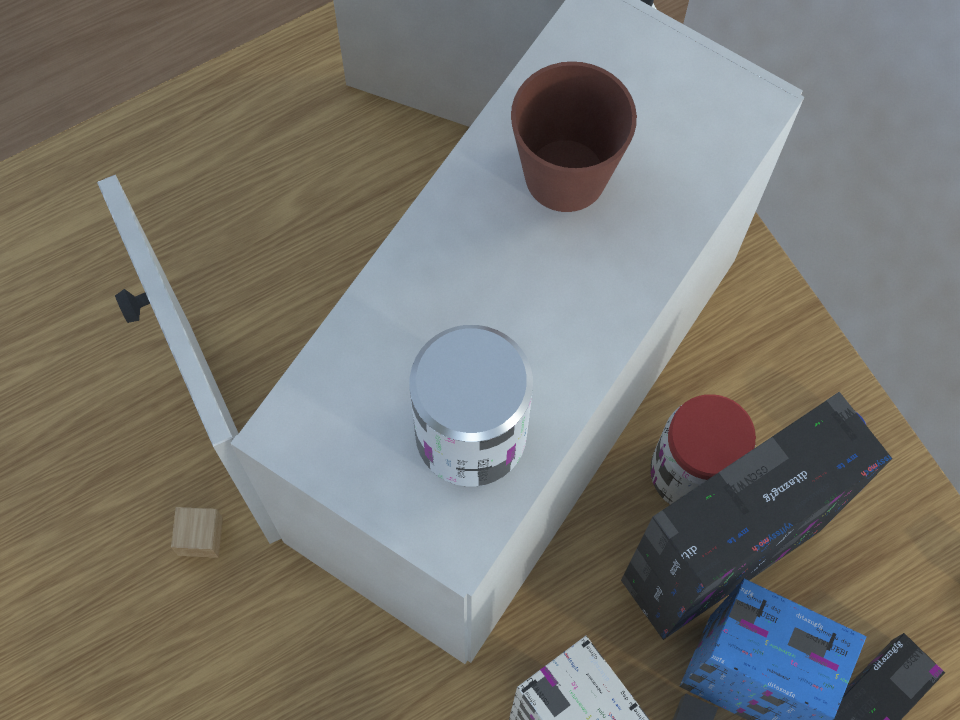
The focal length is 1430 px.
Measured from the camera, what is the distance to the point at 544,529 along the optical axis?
111.5 centimetres

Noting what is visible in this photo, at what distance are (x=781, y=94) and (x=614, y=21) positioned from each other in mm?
135

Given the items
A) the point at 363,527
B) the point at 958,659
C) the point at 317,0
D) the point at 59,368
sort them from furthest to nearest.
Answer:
the point at 317,0
the point at 59,368
the point at 958,659
the point at 363,527

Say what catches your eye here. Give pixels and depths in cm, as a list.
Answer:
- cup [571,132]: 101.9 cm

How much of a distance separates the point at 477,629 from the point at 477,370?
0.30m

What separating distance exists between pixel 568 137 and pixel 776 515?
30.6 centimetres

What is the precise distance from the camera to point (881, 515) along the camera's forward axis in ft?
4.07

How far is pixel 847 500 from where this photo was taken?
3.635ft

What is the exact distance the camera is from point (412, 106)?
1.37 meters

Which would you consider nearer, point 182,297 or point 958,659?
point 958,659

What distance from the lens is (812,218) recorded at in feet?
6.07

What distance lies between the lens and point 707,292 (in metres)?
1.25

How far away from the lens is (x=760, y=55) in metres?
1.76

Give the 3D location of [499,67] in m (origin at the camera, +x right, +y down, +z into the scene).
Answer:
(0.017, -0.255, 1.246)

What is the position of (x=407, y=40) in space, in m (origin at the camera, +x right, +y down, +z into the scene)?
(-0.064, -0.281, 1.261)

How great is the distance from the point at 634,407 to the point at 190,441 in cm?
38.9

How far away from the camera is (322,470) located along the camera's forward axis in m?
0.94

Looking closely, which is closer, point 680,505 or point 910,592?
point 680,505
